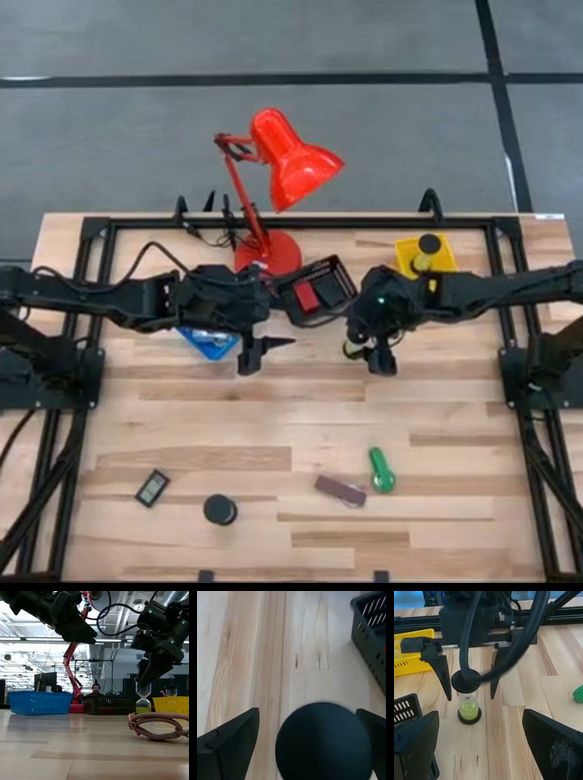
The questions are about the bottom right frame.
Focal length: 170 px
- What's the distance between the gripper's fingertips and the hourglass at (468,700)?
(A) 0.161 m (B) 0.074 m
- (A)
